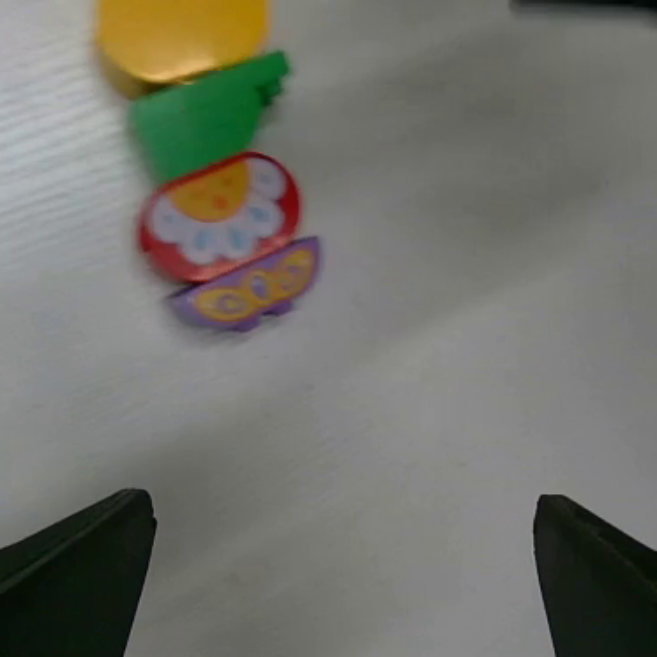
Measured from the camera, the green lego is 0.253 m away.
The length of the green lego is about 0.057 m.
